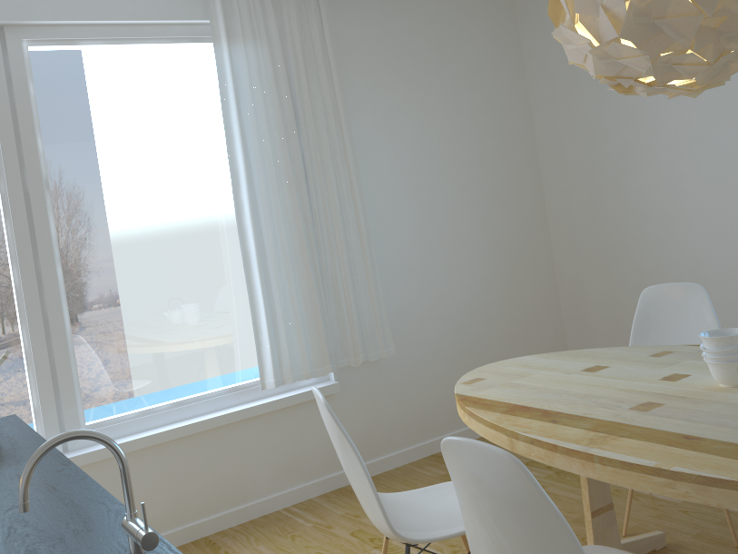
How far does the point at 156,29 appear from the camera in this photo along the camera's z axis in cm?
382

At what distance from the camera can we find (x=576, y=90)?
474cm

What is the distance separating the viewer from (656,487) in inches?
74.9

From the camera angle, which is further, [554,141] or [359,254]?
[554,141]

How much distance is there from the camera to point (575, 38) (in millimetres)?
2188

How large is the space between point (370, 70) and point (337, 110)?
367 mm

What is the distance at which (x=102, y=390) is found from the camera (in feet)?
12.2

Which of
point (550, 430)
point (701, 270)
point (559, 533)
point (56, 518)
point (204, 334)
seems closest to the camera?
point (56, 518)

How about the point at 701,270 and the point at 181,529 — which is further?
the point at 701,270

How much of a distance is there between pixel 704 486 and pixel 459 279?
2969 millimetres

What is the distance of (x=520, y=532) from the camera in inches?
66.2

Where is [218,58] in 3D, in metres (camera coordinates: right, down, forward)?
(-0.75, -1.08, 3.90)

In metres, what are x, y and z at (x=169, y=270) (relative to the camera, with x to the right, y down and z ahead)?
(-0.97, -0.03, 3.89)

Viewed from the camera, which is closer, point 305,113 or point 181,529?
point 181,529

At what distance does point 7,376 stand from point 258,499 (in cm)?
133

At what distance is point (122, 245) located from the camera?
377cm

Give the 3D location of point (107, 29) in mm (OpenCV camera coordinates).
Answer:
(-1237, -1168, 3693)

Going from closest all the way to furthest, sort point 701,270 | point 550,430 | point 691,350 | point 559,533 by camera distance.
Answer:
point 559,533
point 550,430
point 691,350
point 701,270

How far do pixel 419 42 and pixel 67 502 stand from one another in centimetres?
367

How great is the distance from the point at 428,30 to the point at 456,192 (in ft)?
3.18

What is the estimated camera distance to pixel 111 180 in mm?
3737

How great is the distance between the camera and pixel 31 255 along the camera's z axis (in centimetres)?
352

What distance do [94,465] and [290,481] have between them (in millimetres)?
989
